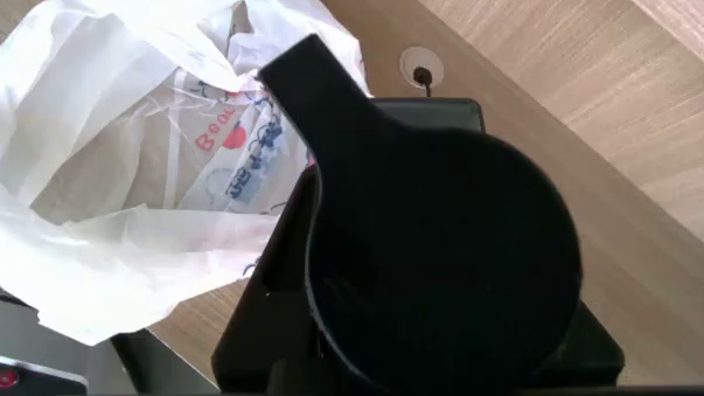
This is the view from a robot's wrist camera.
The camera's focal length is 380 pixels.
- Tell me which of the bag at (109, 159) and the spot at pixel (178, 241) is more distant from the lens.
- the bag at (109, 159)
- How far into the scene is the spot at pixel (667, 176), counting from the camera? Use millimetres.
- about 448 mm
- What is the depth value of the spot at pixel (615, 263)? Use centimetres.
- about 45.1 cm
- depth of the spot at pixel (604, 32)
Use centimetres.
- about 37.0 cm
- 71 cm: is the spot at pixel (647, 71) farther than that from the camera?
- no
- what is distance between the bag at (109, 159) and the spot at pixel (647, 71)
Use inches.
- about 20.6 in
